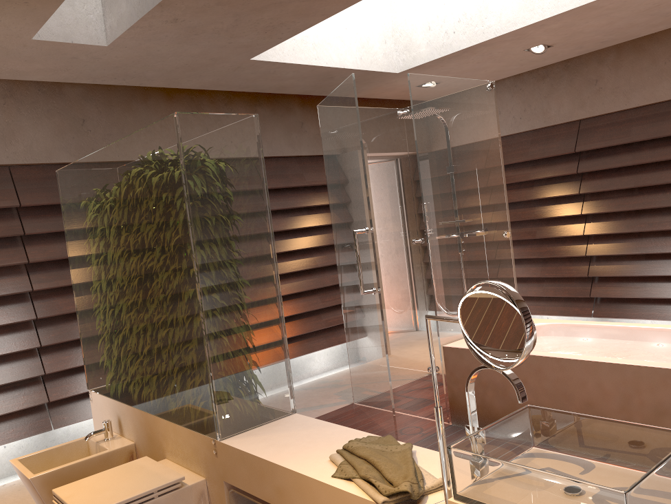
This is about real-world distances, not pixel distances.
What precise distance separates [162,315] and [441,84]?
242cm

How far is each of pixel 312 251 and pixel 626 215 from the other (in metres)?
2.80

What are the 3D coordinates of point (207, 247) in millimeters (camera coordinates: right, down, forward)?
(-468, -16, 2226)

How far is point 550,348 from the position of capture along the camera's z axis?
375cm

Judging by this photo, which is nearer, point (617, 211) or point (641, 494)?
point (641, 494)

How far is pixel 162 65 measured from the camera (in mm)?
3969

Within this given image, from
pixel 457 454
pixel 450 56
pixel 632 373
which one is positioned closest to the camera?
pixel 457 454

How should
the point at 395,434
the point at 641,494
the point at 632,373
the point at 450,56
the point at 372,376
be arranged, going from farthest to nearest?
the point at 450,56 → the point at 372,376 → the point at 395,434 → the point at 632,373 → the point at 641,494

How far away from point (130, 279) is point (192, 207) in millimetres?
681

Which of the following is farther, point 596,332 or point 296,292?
point 296,292

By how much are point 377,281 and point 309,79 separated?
79.8 inches

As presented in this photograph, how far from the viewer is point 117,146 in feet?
8.52

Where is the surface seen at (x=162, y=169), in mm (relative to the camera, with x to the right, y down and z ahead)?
(-653, -311, 2303)

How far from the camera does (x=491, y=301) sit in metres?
1.21

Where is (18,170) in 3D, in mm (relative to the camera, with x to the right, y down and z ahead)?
(-2169, -557, 4166)

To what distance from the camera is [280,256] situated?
547 cm

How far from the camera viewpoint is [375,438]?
205 centimetres

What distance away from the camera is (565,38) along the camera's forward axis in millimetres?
4552

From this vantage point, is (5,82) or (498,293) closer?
(498,293)

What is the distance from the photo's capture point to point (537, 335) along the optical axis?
413cm

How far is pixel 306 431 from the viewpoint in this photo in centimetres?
223

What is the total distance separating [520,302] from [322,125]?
3.35 meters

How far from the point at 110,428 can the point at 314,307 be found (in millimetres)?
2800
